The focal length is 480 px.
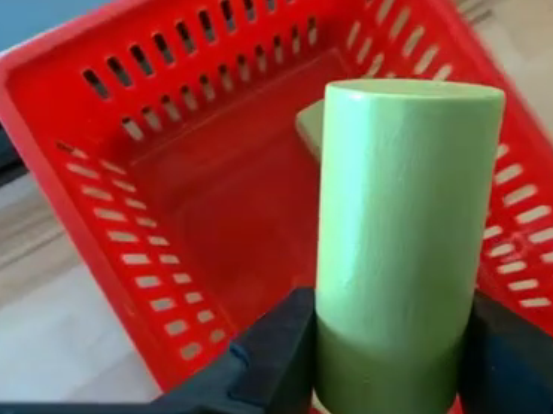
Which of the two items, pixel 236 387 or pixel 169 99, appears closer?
pixel 236 387

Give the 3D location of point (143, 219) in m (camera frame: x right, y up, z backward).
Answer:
(-0.042, -0.004, -0.162)

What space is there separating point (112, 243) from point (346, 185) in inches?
2.82

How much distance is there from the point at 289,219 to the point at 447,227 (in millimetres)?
101

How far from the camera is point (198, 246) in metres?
0.172

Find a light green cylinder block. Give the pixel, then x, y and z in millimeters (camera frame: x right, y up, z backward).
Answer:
[404,192], at (20, 2, -72)

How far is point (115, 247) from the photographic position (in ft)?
0.413

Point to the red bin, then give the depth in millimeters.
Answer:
(143, 179), 175 millimeters

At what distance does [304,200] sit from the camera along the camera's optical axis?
0.569ft

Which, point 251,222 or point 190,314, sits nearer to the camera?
point 190,314

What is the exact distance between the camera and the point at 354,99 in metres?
0.074

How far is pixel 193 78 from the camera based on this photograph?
0.531 feet

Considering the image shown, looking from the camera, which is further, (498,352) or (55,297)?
(55,297)

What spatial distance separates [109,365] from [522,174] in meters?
0.146

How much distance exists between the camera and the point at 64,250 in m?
0.176

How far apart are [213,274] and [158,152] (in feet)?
0.155

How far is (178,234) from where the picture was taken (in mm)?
172

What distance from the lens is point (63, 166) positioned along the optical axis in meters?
0.128

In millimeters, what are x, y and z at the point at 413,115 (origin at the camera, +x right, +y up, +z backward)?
(20, 13, -69)
